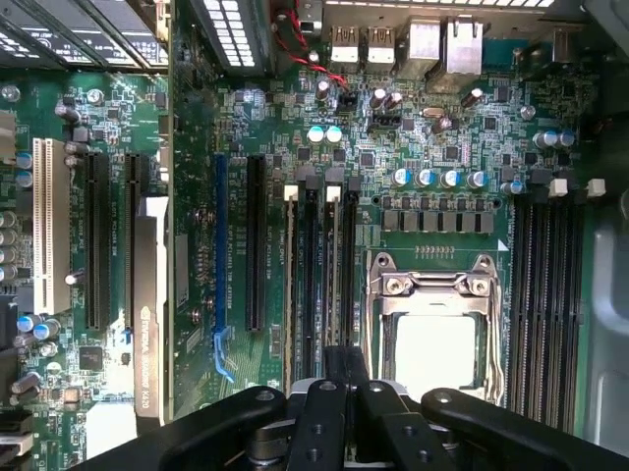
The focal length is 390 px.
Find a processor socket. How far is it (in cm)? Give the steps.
Pixel: (439, 316)
Edge pixels: (380, 327), (499, 329)
Size in the image = √((499 - 380)² + (329 - 327)²) = 119 px
Physical size ≈ 6.7 cm
Distance = focal length × physical size / size in the image = 390 × 6.7 / 119 = 22.0 cm
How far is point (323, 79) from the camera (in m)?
0.20
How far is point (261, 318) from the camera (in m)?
0.20
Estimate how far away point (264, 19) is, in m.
0.15
